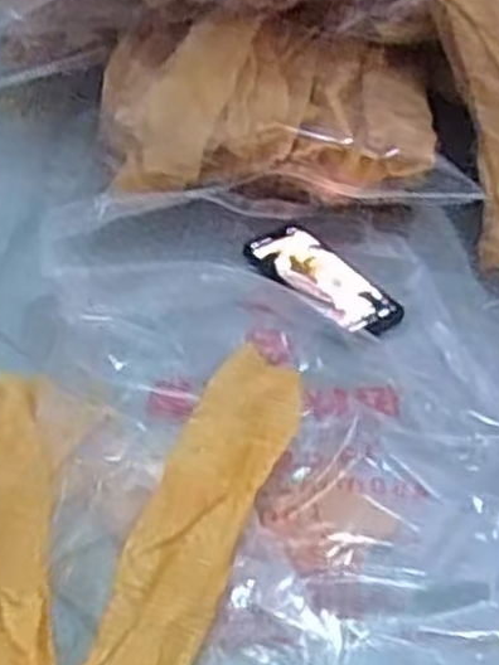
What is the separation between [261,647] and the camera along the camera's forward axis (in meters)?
0.620

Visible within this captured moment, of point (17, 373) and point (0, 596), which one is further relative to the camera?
point (17, 373)

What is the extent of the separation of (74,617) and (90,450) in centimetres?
12.9

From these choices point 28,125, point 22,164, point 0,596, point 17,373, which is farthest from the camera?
point 28,125

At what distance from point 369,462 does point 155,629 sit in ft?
0.695

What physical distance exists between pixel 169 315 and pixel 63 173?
0.293 metres

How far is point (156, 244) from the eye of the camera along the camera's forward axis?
85.2 centimetres

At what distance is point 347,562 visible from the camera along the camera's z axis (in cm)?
66.1

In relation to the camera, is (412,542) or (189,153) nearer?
(412,542)

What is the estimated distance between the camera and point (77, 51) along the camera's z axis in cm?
107.7

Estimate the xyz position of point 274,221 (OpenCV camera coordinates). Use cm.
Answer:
(2.5, -11.1, 91.2)

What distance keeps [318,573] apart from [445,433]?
157mm

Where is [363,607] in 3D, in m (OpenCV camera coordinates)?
(0.078, 0.187, 0.638)

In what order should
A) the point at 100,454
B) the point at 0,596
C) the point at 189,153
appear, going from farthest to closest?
the point at 189,153 > the point at 100,454 > the point at 0,596

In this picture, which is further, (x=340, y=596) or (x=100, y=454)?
(x=100, y=454)

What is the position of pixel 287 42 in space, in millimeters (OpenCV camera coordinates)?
(41, -312, 978)

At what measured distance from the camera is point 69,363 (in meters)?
0.780

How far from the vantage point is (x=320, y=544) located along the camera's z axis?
2.196 feet

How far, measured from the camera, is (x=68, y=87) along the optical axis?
43.64 inches

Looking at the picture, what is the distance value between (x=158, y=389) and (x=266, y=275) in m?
0.183

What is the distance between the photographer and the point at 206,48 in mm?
951

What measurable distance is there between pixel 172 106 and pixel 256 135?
3.82 inches

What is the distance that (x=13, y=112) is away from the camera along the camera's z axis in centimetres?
110.7
